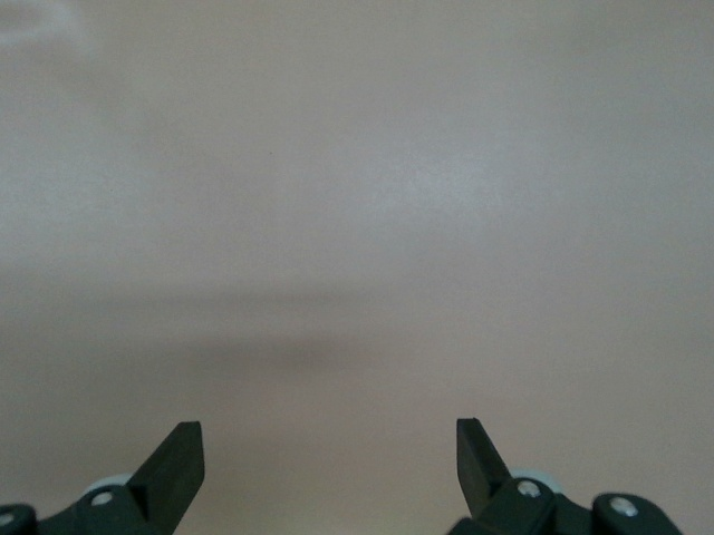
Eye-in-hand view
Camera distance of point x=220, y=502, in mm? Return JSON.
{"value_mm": 689}

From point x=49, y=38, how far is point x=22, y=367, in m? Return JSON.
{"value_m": 0.503}

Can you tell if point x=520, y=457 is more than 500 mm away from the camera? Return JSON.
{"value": true}

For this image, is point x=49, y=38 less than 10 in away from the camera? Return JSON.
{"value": false}

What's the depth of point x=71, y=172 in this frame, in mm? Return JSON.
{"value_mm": 645}

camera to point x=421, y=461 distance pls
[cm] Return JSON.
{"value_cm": 67.3}

